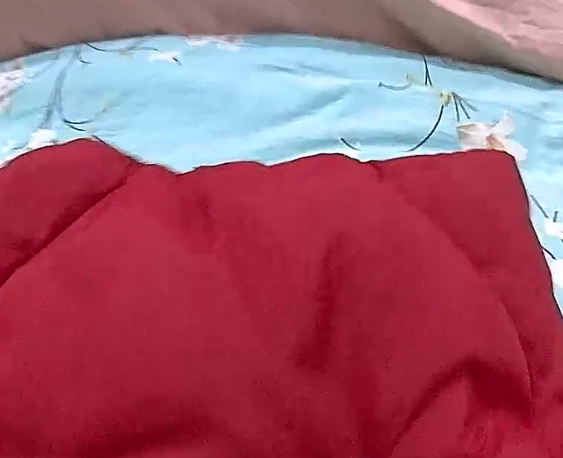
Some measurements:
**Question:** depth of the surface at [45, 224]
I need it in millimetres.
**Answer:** 139 millimetres

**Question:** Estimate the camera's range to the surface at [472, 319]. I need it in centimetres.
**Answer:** 12.3 centimetres

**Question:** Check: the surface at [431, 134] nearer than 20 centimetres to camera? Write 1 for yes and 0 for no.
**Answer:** 0

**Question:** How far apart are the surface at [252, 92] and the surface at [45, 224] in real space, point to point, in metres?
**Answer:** 0.247 metres

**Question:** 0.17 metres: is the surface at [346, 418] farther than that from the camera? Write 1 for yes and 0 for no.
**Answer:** 0

